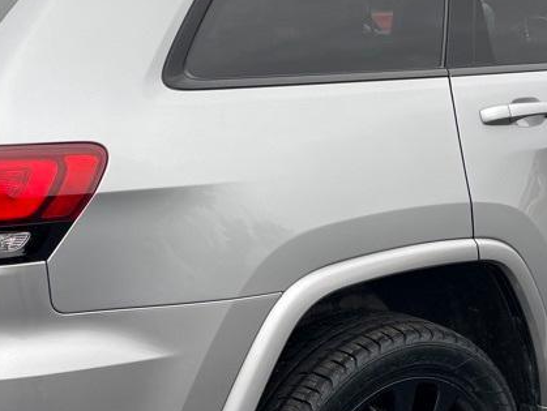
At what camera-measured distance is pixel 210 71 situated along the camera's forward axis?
2.11 metres

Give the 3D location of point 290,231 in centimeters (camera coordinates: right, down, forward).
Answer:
(4, 5, 207)

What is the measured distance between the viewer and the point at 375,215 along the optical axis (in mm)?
2178

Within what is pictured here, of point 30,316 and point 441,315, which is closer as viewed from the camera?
point 30,316

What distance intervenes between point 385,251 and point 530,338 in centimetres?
60

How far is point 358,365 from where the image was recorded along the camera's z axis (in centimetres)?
217

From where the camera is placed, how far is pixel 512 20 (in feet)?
8.51

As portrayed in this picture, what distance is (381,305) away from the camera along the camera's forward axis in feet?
8.29

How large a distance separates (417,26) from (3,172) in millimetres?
1076

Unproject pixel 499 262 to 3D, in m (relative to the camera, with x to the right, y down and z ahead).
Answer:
(0.56, 0.14, 2.40)

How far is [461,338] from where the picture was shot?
2379mm

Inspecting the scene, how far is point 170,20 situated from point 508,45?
3.11ft

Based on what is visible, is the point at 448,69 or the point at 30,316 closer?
the point at 30,316

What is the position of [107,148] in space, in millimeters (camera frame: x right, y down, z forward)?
(-313, -109, 1944)

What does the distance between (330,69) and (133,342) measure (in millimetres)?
775

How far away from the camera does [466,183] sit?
2316 mm

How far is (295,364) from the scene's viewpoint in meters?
2.19

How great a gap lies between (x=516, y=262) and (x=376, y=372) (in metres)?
0.48

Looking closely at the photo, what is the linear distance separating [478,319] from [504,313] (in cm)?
12

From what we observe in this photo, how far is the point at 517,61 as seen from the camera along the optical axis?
2554mm
